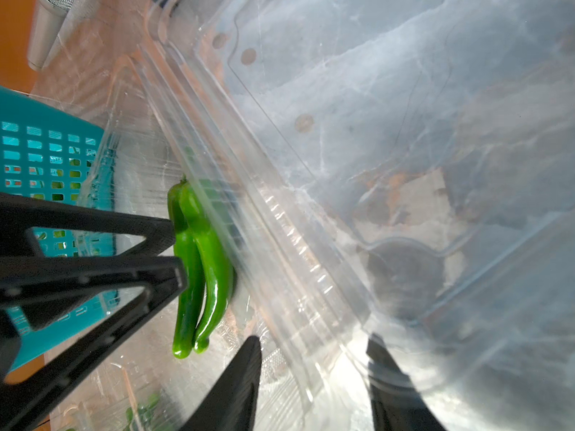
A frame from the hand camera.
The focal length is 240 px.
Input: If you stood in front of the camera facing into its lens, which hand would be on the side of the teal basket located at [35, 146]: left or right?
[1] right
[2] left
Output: 1
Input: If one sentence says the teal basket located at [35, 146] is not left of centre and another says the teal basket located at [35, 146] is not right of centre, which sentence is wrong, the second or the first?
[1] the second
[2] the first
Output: 2
